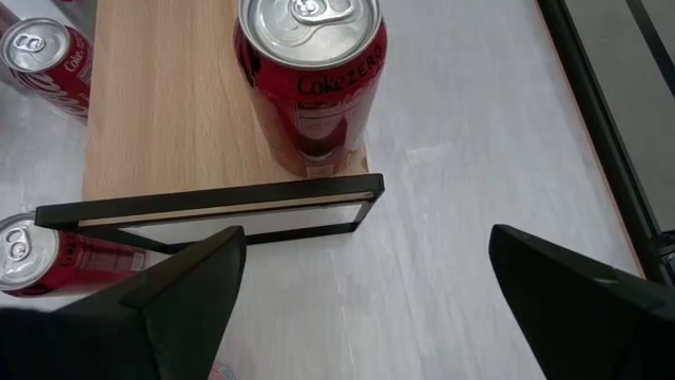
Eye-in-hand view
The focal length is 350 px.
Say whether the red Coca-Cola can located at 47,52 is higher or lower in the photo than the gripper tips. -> higher
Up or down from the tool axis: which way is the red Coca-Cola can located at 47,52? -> up
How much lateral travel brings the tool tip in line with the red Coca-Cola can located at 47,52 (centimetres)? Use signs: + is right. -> -25.4
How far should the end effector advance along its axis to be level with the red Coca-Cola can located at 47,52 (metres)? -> 0.214
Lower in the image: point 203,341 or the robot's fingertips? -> point 203,341
